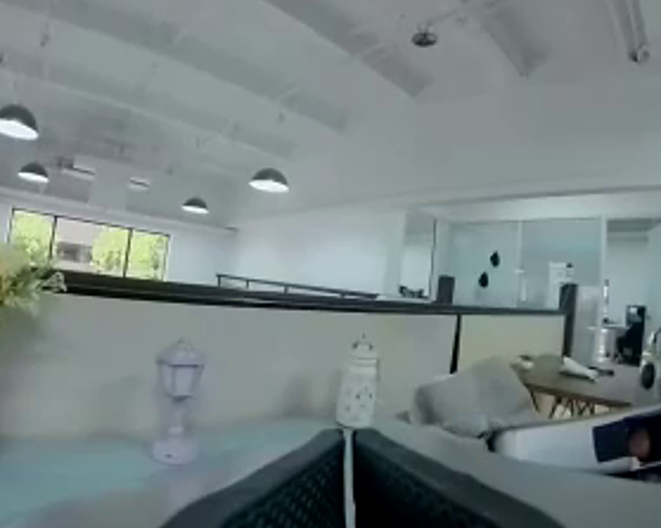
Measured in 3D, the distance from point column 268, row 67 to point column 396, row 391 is 13.6 ft.
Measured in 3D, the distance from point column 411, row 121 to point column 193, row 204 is 10.5 ft.
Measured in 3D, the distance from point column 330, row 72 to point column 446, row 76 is 4.5 ft.
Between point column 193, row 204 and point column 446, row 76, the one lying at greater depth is point column 193, row 204.
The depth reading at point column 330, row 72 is 13.0 ft.
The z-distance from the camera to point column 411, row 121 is 14.4 ft.
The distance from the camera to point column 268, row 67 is 13.0 ft.
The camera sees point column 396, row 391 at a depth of 3.4 ft.
